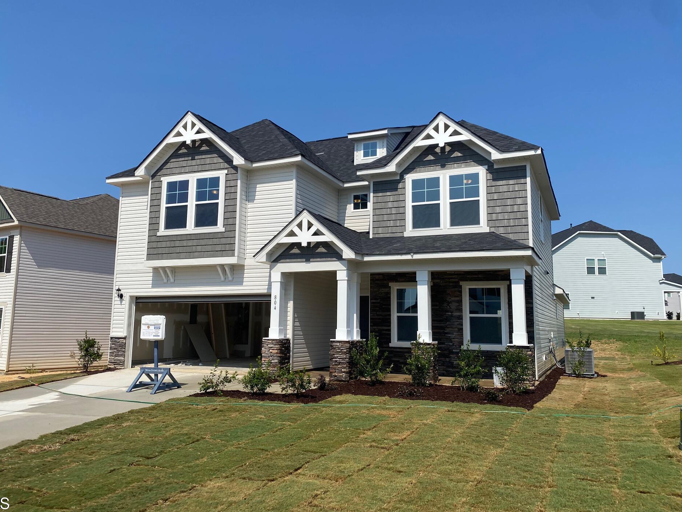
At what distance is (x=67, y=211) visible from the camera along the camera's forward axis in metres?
23.1

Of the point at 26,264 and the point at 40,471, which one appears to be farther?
the point at 26,264

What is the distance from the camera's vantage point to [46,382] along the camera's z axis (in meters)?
14.9

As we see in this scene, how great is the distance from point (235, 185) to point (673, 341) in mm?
23161

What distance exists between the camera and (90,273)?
74.8ft

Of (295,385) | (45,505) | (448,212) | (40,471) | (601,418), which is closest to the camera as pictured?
(45,505)

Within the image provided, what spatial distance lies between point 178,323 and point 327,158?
9135 millimetres

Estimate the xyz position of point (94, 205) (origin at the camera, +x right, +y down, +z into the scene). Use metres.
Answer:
(-12.00, -2.46, 24.95)

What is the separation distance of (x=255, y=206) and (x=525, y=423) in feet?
35.5

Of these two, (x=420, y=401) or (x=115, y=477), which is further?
(x=420, y=401)

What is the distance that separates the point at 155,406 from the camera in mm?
10810

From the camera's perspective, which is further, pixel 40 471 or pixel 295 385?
pixel 295 385

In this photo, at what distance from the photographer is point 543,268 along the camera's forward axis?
689 inches

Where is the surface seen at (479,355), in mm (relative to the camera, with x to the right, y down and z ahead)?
(3509, 2517, 13164)

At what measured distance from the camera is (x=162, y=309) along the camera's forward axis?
20.1m

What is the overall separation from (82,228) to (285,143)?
1103cm

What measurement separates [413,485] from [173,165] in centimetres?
1439

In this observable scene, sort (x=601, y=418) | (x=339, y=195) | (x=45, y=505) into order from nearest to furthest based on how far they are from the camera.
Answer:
(x=45, y=505) → (x=601, y=418) → (x=339, y=195)

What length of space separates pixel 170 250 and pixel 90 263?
26.2ft

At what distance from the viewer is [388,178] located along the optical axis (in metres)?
16.0

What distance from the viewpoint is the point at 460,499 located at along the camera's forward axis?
5625 mm

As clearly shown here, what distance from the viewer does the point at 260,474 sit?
6.50 m

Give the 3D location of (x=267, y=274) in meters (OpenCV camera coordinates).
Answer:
(-2.34, 0.57, 16.34)
